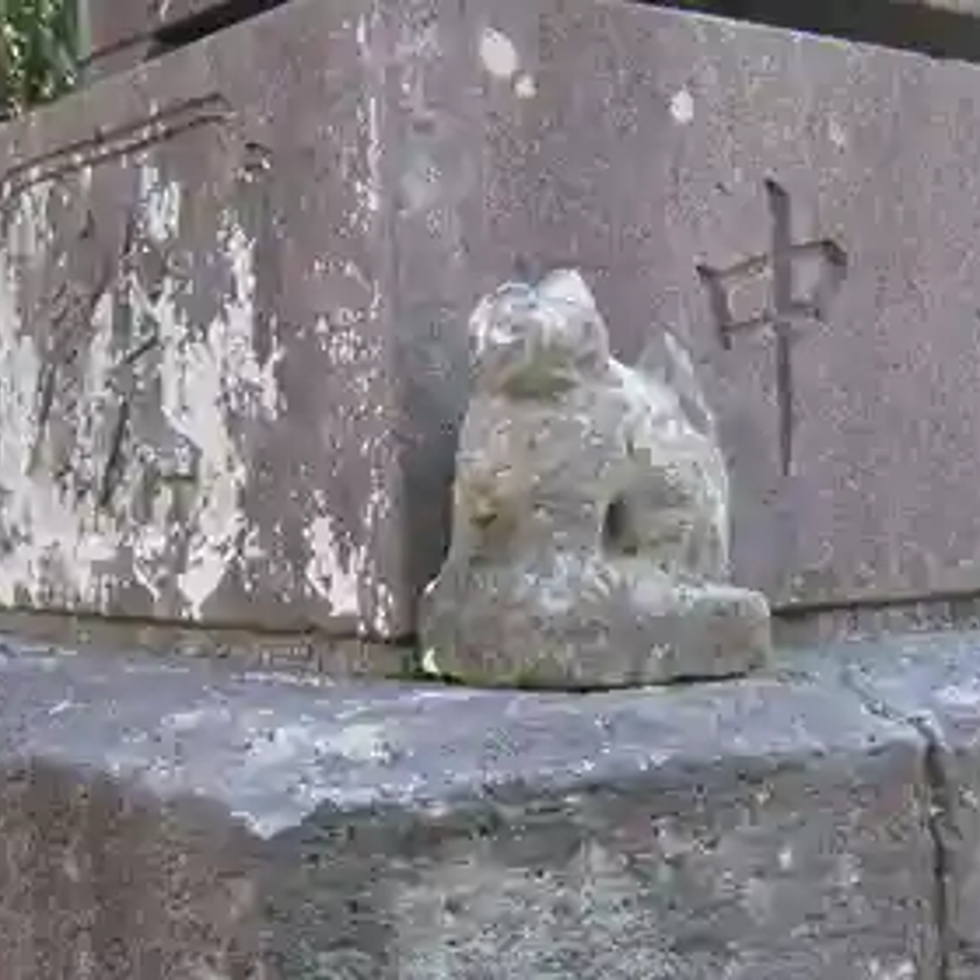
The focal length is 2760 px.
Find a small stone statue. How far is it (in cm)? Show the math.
Pixel: (586, 512)
Endpoints: (544, 281), (617, 684)
Size in the image = sqrt((617 - 544)**2 + (684 - 281)**2) = 410 px
Real size ~ 27.0 cm
Distance from the camera = focal length * real size / size in the image = 2760 * 27.0 / 410 = 181.8 cm
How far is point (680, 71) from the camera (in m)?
2.012
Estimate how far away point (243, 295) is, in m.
2.008
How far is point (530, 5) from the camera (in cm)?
193.6
